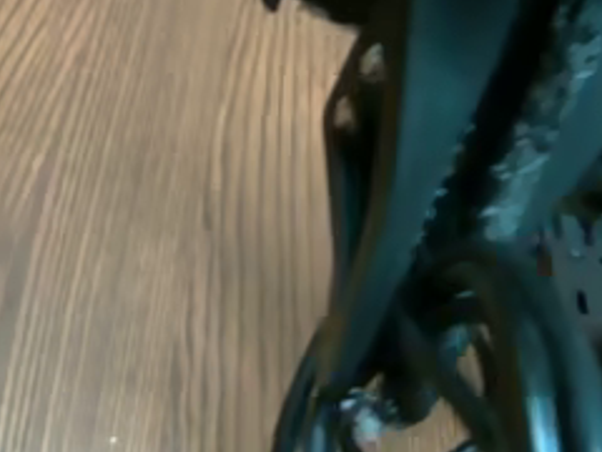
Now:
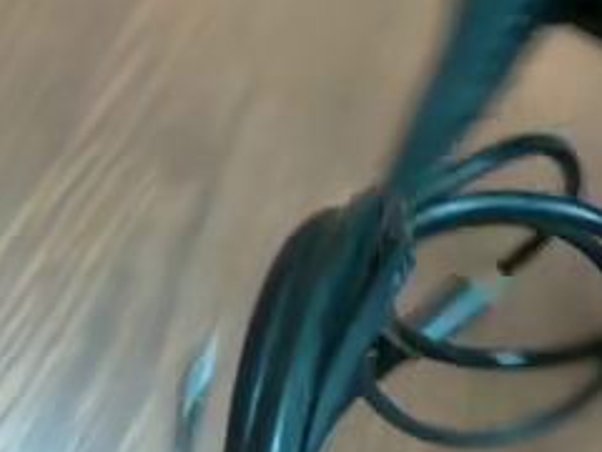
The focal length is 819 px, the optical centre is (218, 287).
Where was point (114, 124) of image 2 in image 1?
out of view
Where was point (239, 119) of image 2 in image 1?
[38, 200]
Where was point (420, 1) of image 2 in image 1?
[195, 69]
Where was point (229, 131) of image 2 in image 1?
[30, 214]
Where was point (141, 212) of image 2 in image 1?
out of view
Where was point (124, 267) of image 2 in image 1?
out of view
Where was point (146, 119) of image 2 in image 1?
out of view
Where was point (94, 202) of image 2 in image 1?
out of view
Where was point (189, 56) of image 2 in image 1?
out of view
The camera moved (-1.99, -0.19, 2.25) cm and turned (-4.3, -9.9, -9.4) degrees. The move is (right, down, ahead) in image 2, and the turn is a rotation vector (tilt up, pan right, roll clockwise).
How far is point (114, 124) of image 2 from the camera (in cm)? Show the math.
Match in image 1: out of view, so can't triangulate
Estimated depth ≈ 41.4 cm
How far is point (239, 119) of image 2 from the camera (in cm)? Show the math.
Match in image 1: (38, 200)
Lens distortion: small
Without the rotation = (38, 200) rotated by (4.3, 9.9, 9.4) degrees = (202, 123)
Parallax in x = 202 − 239 = -37 px
Pixels from centre = 202 − 218 = -16 px
Depth = (focal length × move right − pixels from centre × move ahead) / parallax = (819 × (-1.99) − (-16) × 2.25) / (-37) = (-1629.81 − (-36)) / (-37) = -1593.81 / (-37) = 43.1 cm
